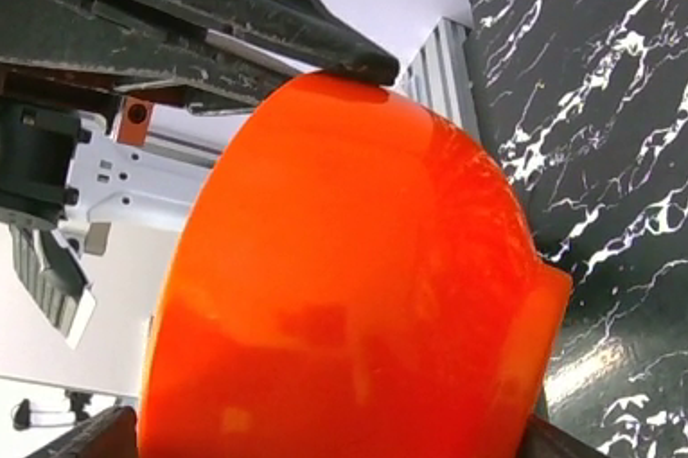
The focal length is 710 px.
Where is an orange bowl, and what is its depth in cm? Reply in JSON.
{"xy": [360, 317], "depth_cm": 11.1}
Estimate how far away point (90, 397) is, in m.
3.170
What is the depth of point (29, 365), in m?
2.329
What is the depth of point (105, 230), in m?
1.040
